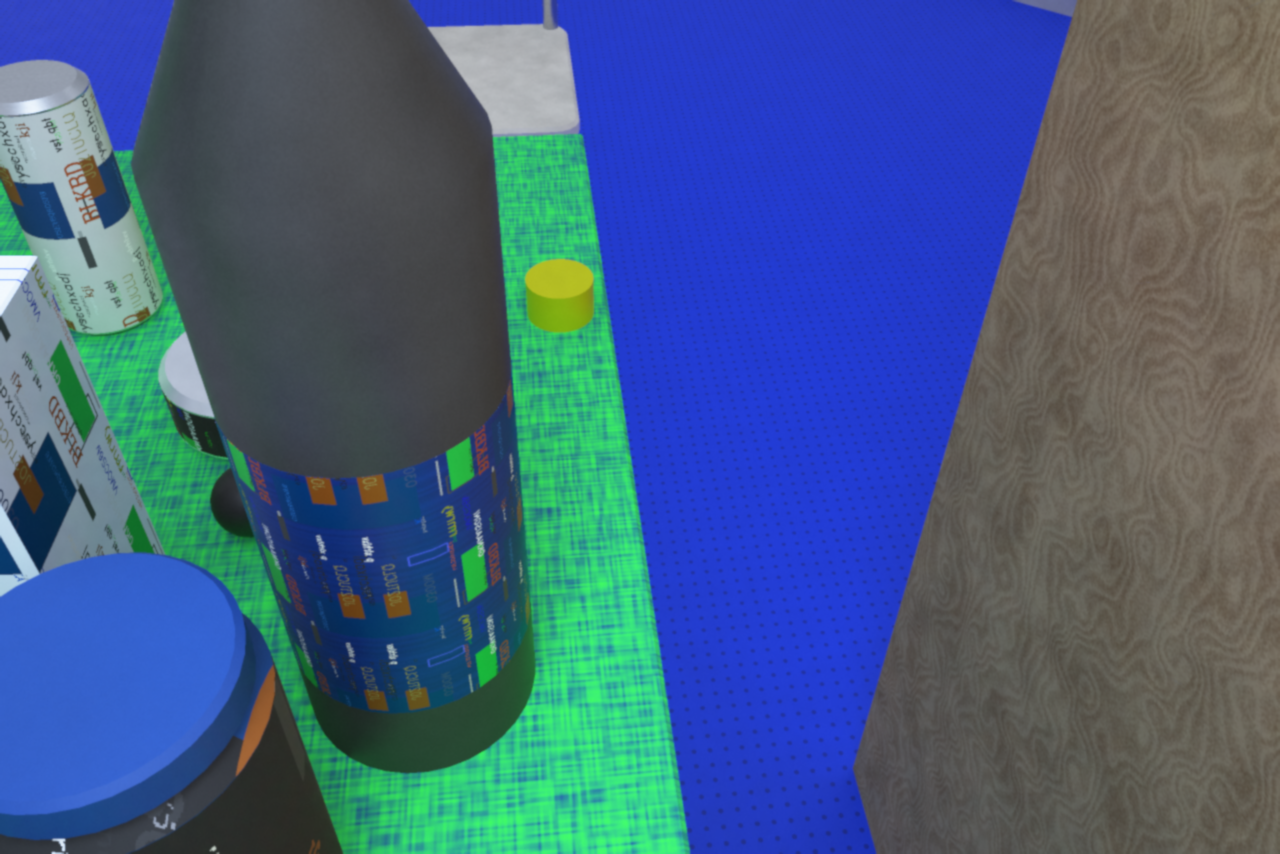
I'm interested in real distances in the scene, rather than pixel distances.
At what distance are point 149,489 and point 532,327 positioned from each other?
0.688 feet

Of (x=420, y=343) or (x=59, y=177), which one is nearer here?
(x=420, y=343)

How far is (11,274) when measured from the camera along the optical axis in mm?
286

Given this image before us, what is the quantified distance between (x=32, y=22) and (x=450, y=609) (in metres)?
3.472

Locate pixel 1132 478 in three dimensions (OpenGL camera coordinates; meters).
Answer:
(0.323, -0.034, -0.712)

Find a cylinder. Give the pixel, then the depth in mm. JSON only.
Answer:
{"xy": [560, 295], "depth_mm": 579}

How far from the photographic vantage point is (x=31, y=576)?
0.291 meters

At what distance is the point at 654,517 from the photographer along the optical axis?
175.8 centimetres

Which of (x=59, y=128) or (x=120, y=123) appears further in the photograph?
(x=120, y=123)

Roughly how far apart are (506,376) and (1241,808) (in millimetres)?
540

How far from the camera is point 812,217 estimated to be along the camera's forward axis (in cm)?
243.1

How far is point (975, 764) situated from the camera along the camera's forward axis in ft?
3.319

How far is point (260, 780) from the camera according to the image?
26.5cm

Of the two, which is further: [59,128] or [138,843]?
[59,128]

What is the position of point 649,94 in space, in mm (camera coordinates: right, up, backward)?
(25, 876, -2859)

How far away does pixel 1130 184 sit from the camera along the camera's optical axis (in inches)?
27.28

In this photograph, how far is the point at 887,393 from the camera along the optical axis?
6.541ft

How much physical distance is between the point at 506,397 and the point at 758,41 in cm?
302.6
